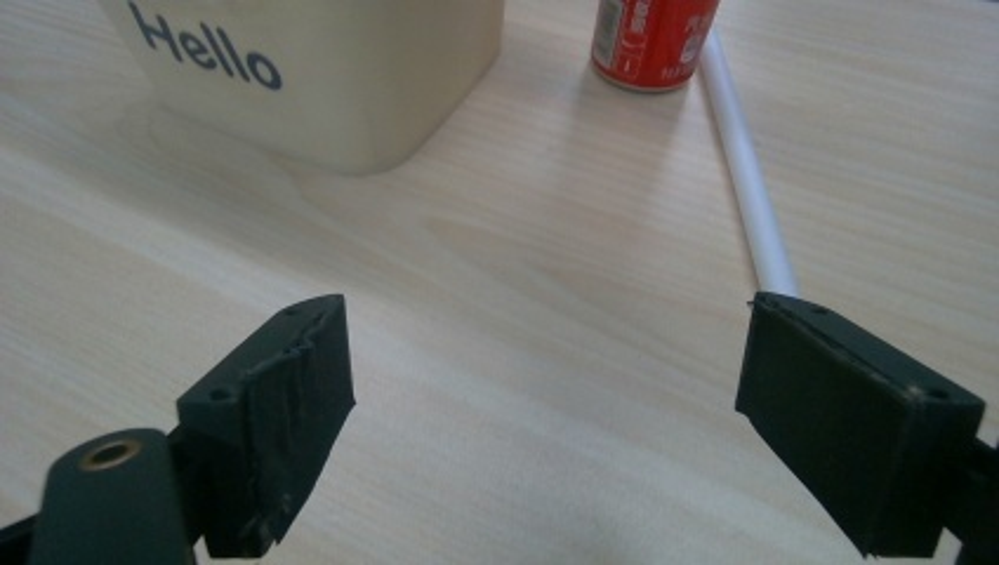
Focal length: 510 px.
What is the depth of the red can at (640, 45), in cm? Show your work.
Real size ≈ 5.2 cm
Endpoints: (594, 45), (700, 45)
Apparent size = 700 - 594 = 106 px
Distance = focal length × real size / apparent size = 510 × 5.2 / 106 = 25.0 cm
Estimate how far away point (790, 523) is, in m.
0.149
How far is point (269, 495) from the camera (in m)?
0.067
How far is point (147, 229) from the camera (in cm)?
20.6
